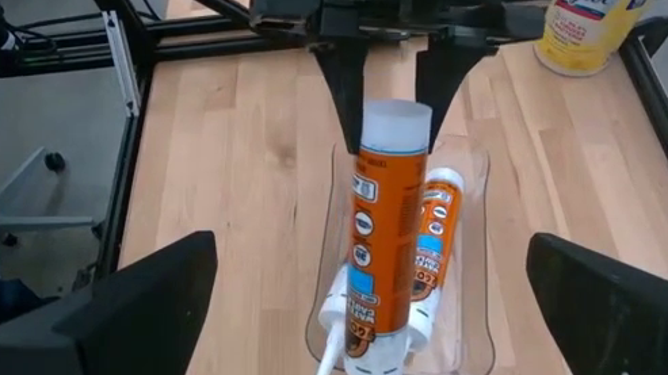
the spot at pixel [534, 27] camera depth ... 282 mm
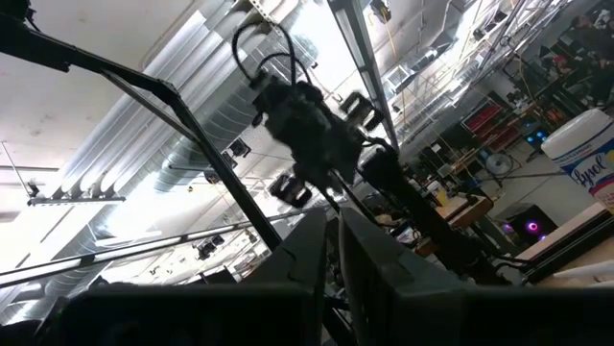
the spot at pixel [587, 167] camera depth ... 535 mm
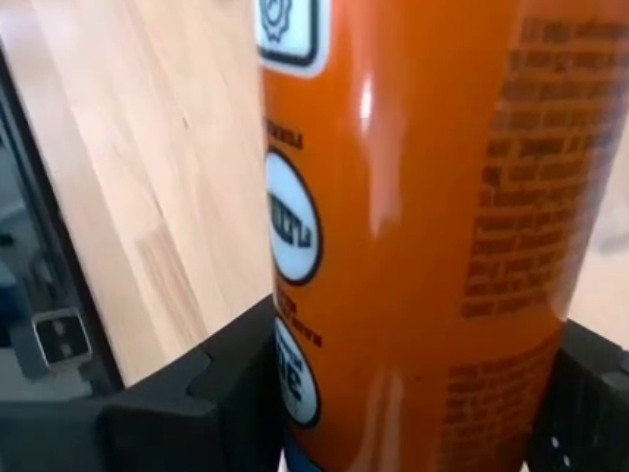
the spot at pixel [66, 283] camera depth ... 429 mm
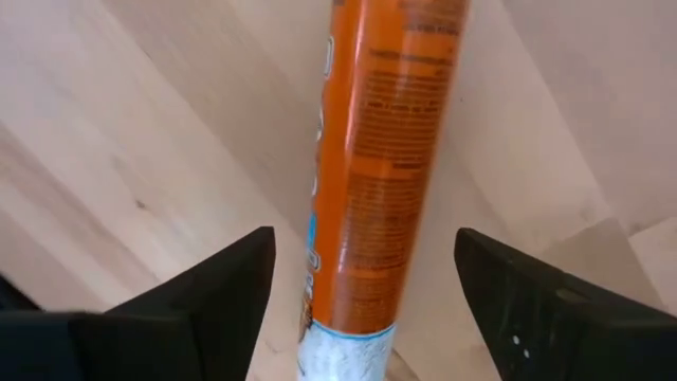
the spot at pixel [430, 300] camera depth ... 182 mm
